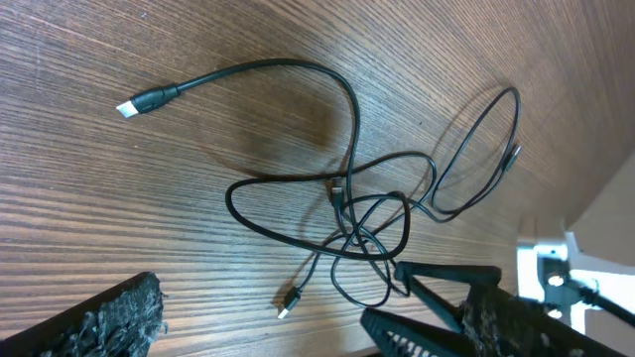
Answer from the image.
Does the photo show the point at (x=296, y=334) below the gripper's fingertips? yes
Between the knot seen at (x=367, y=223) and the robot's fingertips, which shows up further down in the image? the robot's fingertips
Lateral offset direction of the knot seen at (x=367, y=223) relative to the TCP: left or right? right
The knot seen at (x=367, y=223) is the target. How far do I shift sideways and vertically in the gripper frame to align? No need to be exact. right: 2 inches; down: 4 inches
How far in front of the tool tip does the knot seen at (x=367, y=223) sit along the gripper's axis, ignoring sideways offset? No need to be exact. 7 inches
